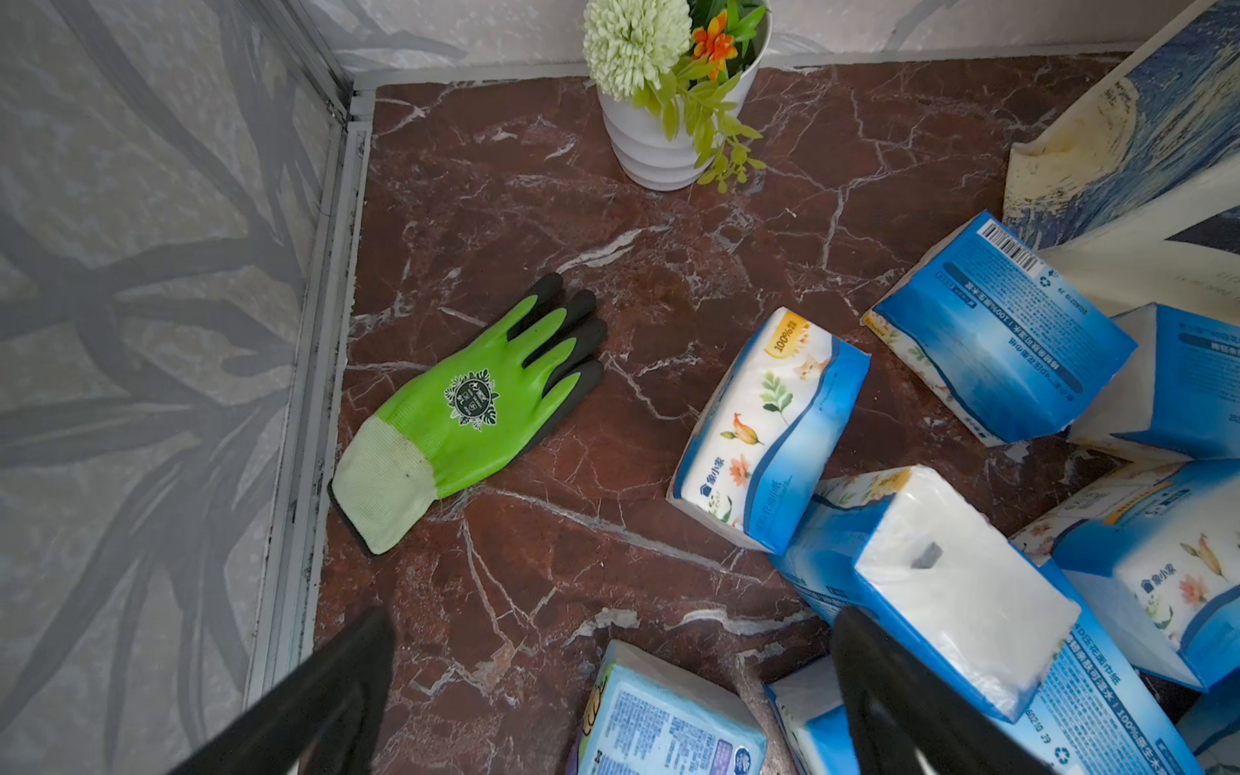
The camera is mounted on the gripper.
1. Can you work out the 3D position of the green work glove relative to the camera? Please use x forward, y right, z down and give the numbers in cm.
[33.6, -11.2, 2.0]
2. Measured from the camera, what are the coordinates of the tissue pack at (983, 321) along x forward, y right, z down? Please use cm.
[29.4, 24.8, -4.0]
